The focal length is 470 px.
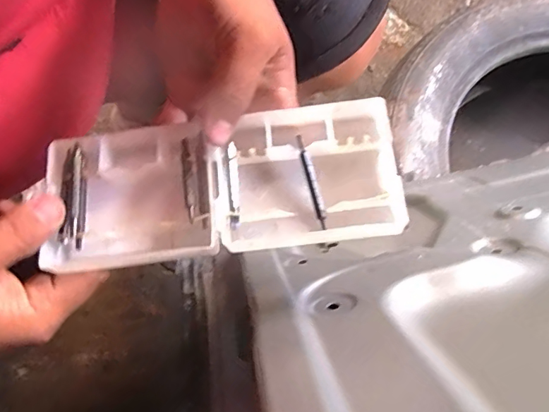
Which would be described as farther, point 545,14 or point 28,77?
point 545,14

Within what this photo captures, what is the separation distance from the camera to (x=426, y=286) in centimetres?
31.7

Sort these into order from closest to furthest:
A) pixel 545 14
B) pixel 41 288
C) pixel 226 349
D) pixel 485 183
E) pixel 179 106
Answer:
pixel 41 288
pixel 179 106
pixel 226 349
pixel 485 183
pixel 545 14

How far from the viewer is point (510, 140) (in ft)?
2.509

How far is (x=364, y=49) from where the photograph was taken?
15.36 inches

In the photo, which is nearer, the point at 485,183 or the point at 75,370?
the point at 485,183

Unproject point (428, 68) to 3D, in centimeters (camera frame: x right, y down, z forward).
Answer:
(21.2, -18.9, 65.3)

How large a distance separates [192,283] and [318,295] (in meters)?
0.191

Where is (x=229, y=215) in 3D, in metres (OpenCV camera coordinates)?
(-0.027, 0.006, 0.285)

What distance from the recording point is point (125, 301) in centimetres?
75.0

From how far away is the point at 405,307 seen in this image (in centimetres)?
29.7

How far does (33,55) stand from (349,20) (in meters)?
0.236

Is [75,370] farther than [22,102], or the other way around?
[75,370]

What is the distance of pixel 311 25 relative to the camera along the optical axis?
1.204 ft

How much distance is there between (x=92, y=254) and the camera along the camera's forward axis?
0.302 metres

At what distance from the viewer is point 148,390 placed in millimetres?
696

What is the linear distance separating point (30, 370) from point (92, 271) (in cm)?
53.4

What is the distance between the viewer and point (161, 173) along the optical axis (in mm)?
309

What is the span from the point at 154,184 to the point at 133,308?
488mm

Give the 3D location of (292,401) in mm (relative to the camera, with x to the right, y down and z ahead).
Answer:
(8, 85, 206)

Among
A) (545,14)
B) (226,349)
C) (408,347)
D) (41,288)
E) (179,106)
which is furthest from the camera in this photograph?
(545,14)

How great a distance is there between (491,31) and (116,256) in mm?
615
